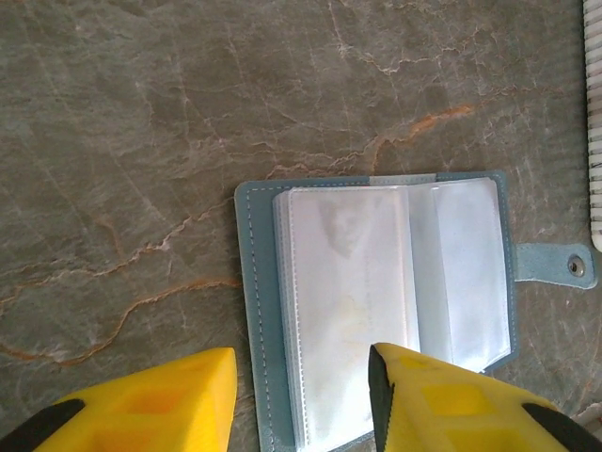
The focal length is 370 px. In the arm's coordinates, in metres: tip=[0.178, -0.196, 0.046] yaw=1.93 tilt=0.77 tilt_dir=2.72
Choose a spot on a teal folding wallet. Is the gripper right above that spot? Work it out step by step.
Teal folding wallet: pixel (557, 264)
Where the gripper would land: (247, 339)
Gap right in the image ~ 0.164 m
Gap up in the image ~ 0.019 m
Image right, in the arm's axes = (cos(yaw), sin(yaw)) = (cos(1.93), sin(1.93)) = (-0.352, 0.936)
Image up, in the arm's axes = (-sin(yaw), cos(yaw)) = (-0.936, -0.352)
Move = gap right * image right + gap up * image up = 0.164 * (-0.352, 0.936) + 0.019 * (-0.936, -0.352) = (-0.076, 0.147) m
Target = tip + move = (0.178, -0.196) + (-0.076, 0.147) = (0.102, -0.049) m
Length of the move = sqrt((-0.076)**2 + 0.147**2) = 0.165 m
Lined up (within 0.02 m)? 0.165 >= 0.02, so no
